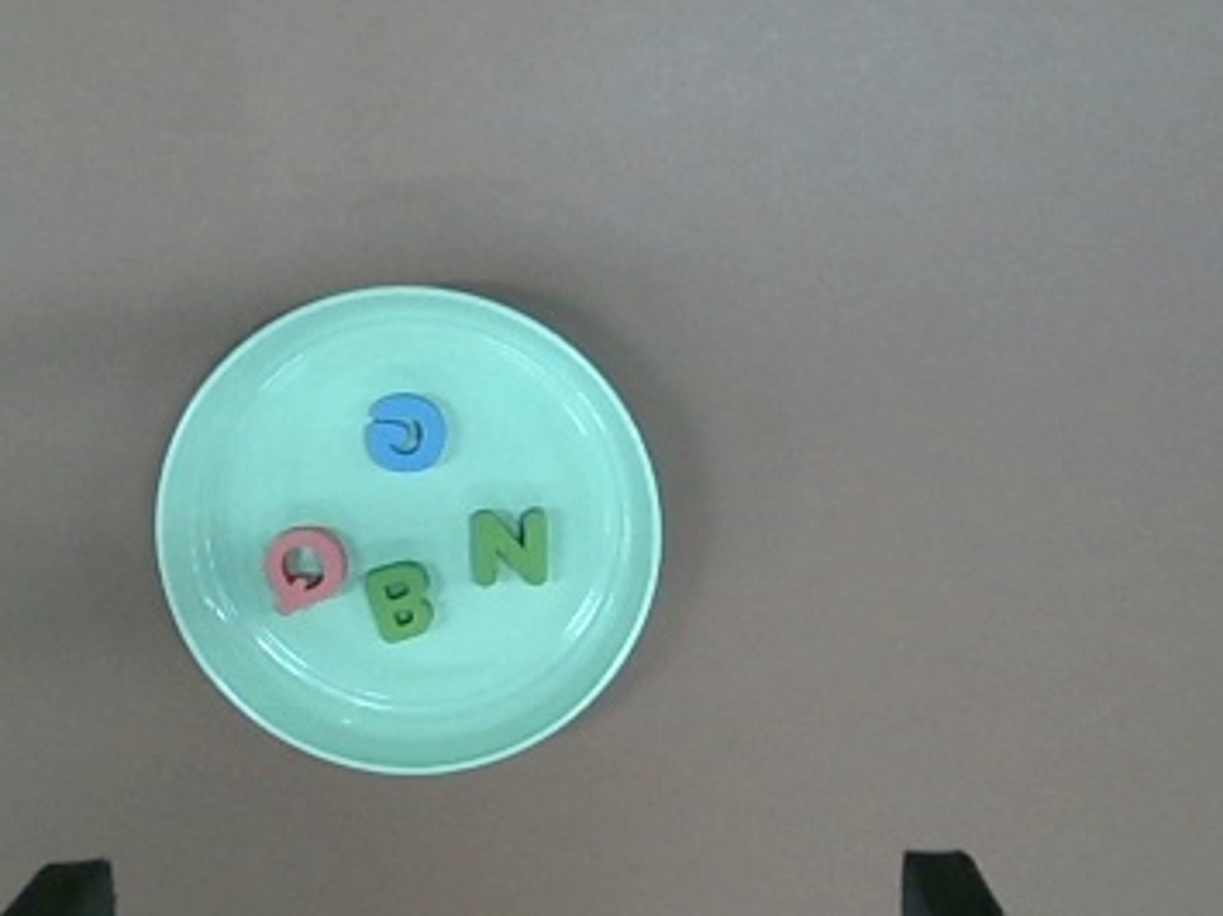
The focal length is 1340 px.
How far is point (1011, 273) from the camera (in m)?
0.533
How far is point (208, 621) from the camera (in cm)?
53.8
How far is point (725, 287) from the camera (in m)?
0.534
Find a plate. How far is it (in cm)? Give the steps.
Pixel: (408, 525)
Endpoints: (156, 530), (659, 530)
Apparent size = 659 - 156 = 503 px
Actual size ≈ 19.9 cm
Distance = focal length × actual size / apparent size = 1340 × 19.9 / 503 = 53.0 cm
